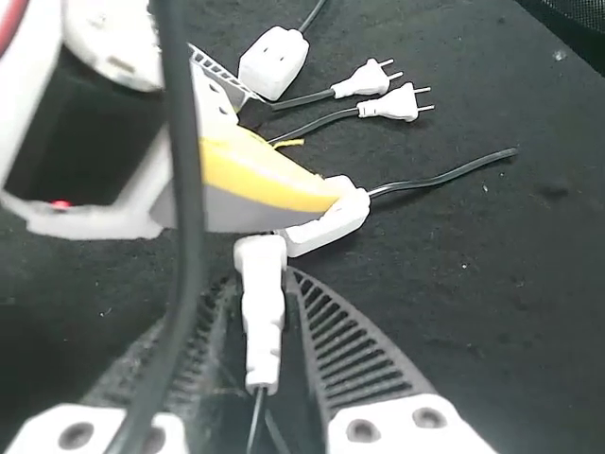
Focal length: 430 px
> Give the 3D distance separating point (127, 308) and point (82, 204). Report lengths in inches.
~4.5 inches
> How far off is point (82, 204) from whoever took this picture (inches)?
Roughly 3.8 inches from the viewpoint.
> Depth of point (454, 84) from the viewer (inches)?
Roughly 12.9 inches from the viewpoint.
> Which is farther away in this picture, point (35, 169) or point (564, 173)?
Looks like point (564, 173).
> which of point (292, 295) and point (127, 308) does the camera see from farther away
Point (127, 308).
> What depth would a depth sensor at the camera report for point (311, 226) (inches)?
8.4 inches or so.
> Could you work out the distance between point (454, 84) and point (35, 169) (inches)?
approx 12.2 inches
